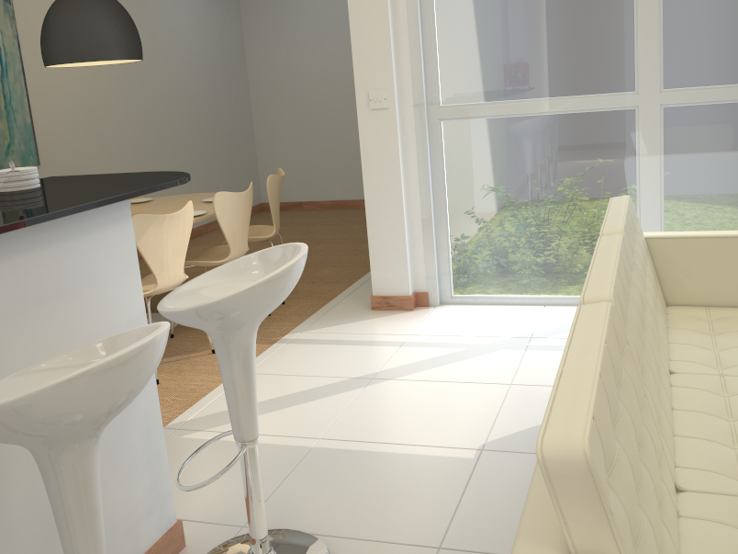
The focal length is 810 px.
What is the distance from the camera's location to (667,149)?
4645 mm

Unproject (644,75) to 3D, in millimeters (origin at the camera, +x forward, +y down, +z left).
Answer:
(4575, -1142, -1567)

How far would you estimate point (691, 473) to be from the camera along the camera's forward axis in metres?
2.02

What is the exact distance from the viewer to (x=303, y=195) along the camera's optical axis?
9895 mm

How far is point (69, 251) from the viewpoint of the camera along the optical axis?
87.0 inches

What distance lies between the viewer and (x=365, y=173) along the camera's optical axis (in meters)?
5.11

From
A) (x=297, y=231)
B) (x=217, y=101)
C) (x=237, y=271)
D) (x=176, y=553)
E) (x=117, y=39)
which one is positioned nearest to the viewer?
(x=237, y=271)

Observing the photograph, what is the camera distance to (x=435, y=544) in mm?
2620

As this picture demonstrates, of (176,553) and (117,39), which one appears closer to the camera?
(176,553)

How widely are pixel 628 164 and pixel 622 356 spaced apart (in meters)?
3.18

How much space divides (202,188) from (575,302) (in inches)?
196

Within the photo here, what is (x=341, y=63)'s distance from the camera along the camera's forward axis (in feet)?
30.6

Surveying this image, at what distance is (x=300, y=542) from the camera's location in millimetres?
2620

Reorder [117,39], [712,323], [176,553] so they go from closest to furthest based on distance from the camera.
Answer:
1. [176,553]
2. [712,323]
3. [117,39]

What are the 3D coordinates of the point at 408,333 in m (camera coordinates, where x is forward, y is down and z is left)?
(4.77, 0.33, -0.23)

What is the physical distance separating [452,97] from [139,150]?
3.84m

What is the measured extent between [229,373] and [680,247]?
6.45 ft

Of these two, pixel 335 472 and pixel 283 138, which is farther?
pixel 283 138

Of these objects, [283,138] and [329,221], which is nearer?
[329,221]

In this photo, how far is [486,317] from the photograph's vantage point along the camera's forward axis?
16.3 ft

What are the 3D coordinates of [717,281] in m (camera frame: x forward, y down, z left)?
(3.29, 0.02, -1.42)

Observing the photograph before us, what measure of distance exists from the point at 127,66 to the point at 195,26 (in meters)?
1.38

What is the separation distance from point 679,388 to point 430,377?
5.49ft
